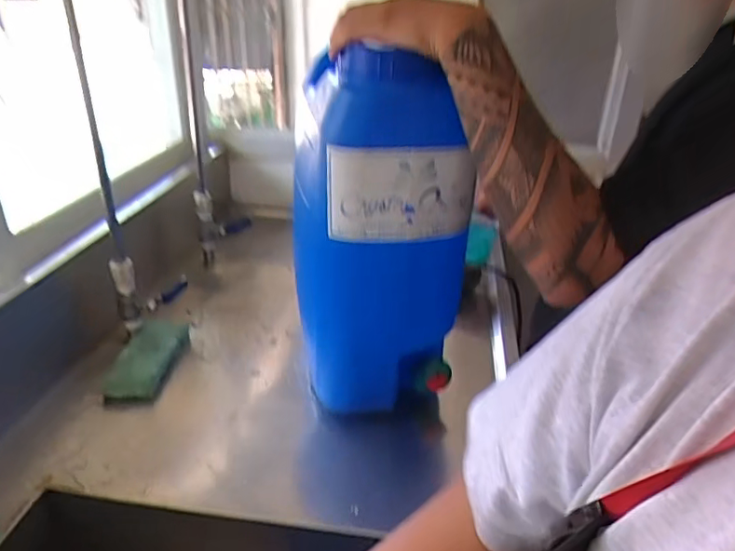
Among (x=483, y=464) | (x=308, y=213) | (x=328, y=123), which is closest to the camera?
(x=483, y=464)

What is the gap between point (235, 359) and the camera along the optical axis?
2.583 ft

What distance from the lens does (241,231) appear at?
3.469 ft

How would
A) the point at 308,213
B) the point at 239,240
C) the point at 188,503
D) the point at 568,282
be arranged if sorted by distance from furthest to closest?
the point at 239,240, the point at 308,213, the point at 188,503, the point at 568,282

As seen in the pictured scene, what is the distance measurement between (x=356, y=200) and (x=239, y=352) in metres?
0.369

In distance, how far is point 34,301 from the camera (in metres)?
0.694

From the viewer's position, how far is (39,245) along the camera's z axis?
2.378ft

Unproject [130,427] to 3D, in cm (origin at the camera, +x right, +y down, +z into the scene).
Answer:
(-28.7, 18.5, 67.9)

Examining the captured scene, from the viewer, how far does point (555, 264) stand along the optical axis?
450 mm

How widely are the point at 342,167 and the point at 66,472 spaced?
0.437 meters

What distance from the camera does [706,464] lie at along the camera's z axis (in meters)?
0.204

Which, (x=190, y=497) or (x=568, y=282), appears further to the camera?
(x=190, y=497)

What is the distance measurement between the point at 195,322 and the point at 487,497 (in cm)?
63.2

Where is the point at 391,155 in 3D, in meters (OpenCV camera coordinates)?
(0.022, -0.111, 0.517)

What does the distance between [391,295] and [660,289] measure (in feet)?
1.446

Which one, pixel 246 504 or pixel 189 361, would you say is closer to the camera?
pixel 246 504

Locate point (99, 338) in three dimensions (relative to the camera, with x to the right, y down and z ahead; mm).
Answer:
(-372, 87, 776)

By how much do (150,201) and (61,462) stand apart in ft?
1.501

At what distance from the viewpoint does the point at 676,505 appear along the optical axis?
0.207 metres

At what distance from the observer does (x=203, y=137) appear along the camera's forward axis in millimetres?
1137

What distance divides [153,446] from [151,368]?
118 millimetres

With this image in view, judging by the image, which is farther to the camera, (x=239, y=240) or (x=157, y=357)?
(x=239, y=240)

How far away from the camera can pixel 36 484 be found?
1.903 ft
